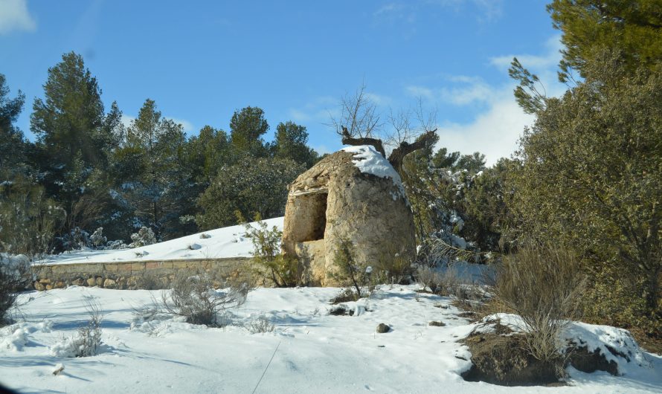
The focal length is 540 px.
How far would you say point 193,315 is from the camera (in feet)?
19.9

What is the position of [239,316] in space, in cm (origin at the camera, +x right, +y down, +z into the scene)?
(-114, 150, 671)

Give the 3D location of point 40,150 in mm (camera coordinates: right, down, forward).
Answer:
(-13299, -2128, 24516)

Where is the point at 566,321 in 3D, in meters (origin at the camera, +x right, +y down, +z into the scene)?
(2.31, 1.22, 5.25)

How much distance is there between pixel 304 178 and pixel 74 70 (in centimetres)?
2167

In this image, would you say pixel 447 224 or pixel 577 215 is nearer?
pixel 577 215

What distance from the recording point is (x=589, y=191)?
6957 mm

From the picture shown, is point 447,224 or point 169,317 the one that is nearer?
point 169,317

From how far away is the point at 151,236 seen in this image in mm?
19859

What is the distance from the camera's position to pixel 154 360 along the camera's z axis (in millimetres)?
4406

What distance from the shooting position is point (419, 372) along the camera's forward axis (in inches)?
191

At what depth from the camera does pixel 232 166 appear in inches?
952

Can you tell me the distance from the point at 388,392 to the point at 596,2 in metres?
11.5

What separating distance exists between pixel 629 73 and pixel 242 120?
25998mm

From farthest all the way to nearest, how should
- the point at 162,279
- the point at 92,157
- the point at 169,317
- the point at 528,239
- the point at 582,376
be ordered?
the point at 92,157, the point at 162,279, the point at 528,239, the point at 169,317, the point at 582,376

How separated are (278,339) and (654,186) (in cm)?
483

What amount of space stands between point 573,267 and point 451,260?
458 cm

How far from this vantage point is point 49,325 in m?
5.77

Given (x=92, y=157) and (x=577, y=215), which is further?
(x=92, y=157)

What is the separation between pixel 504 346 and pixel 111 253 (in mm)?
13166

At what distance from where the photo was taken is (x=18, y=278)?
662 cm

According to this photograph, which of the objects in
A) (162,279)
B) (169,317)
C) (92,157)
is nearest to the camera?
(169,317)

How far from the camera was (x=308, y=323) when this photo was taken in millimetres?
6680
